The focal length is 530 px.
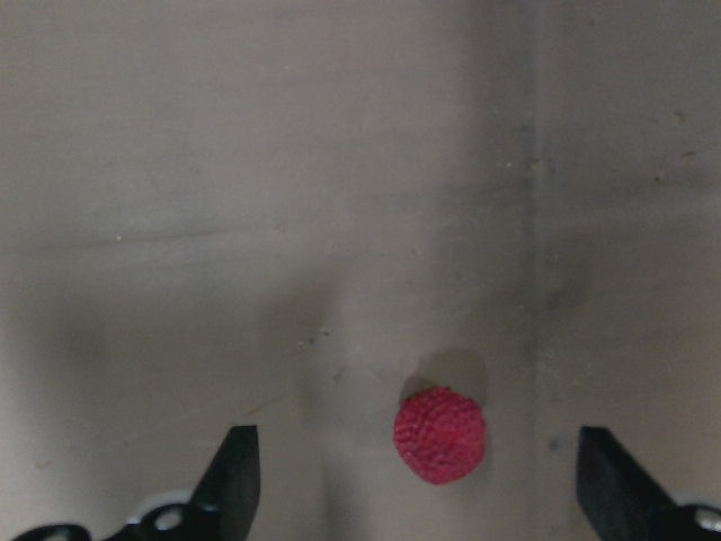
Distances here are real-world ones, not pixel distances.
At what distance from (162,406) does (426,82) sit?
147mm

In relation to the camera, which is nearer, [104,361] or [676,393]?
[104,361]

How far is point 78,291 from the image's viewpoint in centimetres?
17.9

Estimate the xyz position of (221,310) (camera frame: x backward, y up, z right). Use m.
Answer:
(-0.185, -0.014, -0.052)

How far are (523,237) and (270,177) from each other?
0.091 metres

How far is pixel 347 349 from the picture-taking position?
0.193 meters

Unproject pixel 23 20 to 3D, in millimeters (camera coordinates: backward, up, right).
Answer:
(-158, 76, -105)

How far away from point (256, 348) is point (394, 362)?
0.167 ft

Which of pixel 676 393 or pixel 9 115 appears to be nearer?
pixel 9 115

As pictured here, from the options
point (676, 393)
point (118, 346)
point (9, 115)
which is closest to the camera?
point (9, 115)

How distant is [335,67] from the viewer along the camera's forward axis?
0.555ft

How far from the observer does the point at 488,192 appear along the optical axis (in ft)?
0.601

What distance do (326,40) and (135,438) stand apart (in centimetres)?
15.6

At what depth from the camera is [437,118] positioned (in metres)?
0.176

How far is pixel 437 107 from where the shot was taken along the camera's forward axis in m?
0.175

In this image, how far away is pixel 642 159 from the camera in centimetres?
18.6

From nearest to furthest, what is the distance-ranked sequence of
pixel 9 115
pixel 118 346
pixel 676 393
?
pixel 9 115, pixel 118 346, pixel 676 393

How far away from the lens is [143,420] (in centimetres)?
19.3

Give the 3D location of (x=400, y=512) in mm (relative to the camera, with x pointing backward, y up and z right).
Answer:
(-211, -97, 12)

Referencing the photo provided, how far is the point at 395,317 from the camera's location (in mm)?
191

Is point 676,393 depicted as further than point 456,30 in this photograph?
Yes

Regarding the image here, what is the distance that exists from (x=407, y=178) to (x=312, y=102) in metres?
0.040

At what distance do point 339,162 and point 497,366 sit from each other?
0.315 ft
